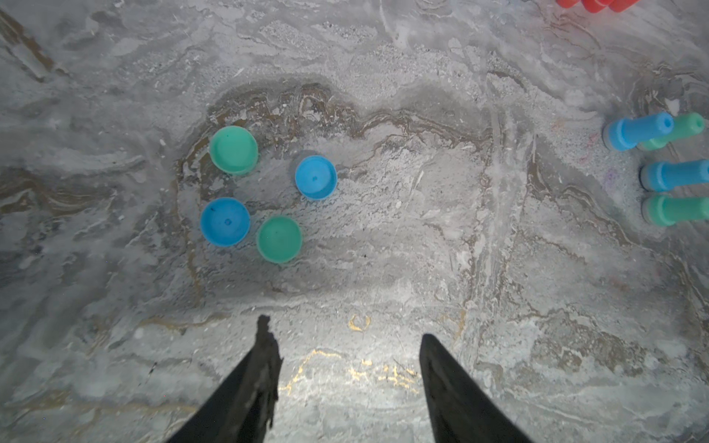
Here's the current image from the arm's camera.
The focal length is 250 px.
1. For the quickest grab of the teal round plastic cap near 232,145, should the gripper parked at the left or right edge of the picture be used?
left
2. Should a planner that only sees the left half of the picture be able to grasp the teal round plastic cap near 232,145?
yes
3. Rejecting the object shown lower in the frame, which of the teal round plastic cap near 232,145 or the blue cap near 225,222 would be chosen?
the teal round plastic cap
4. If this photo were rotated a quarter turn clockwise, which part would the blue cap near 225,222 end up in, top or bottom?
top
